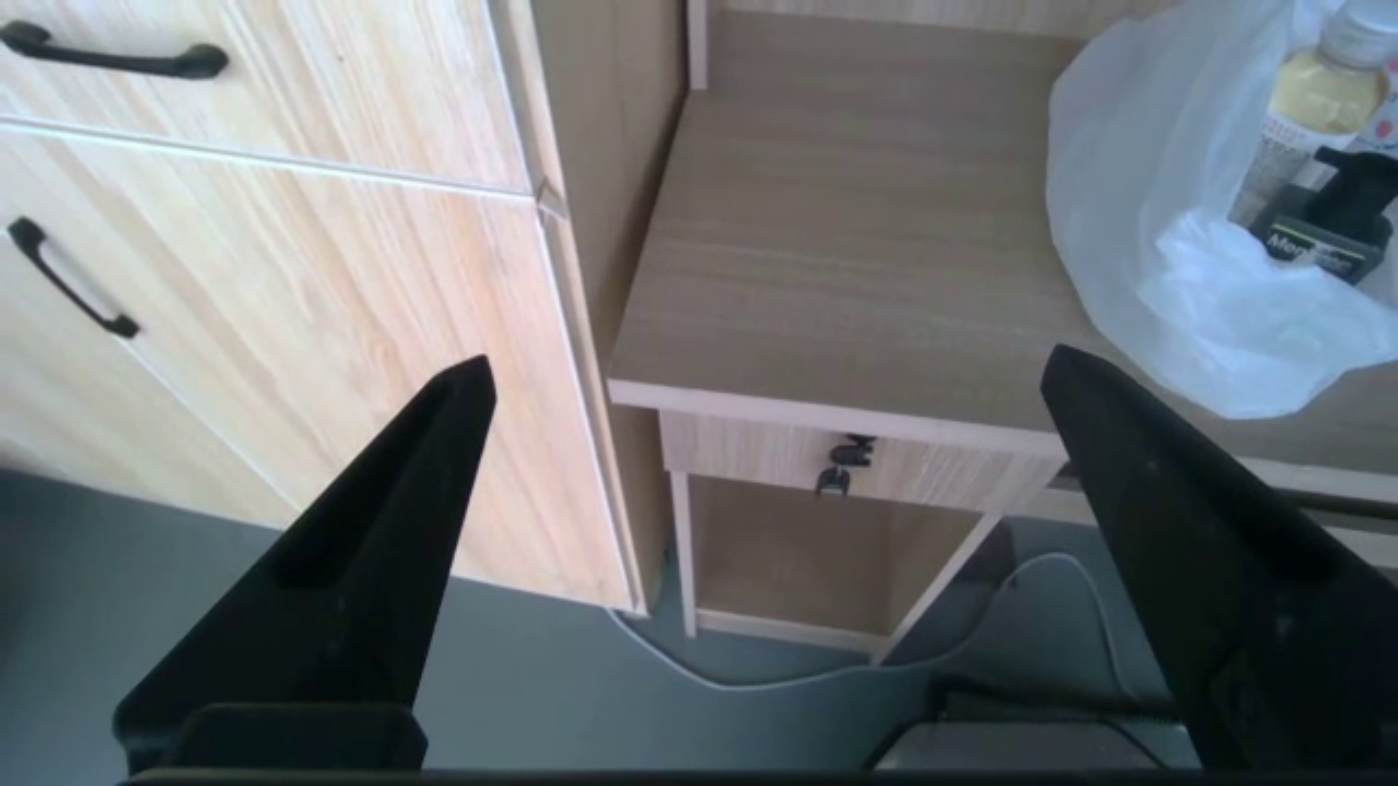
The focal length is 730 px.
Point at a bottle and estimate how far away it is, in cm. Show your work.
Location: (1333, 79)
Opposite edges: (1279, 79), (1350, 140)
Span in pixels = sqrt((1350 - 1279)^2 + (140 - 79)^2) = 94 px
Real span ≈ 5.4 cm
Depth = focal length * real span / span in pixels = 730 * 5.4 / 94 = 41.9 cm
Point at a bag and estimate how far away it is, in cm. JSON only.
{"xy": [1246, 328], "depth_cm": 39.7}
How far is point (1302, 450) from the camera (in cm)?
44.5
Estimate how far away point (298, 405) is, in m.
0.69
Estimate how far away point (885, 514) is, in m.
1.06
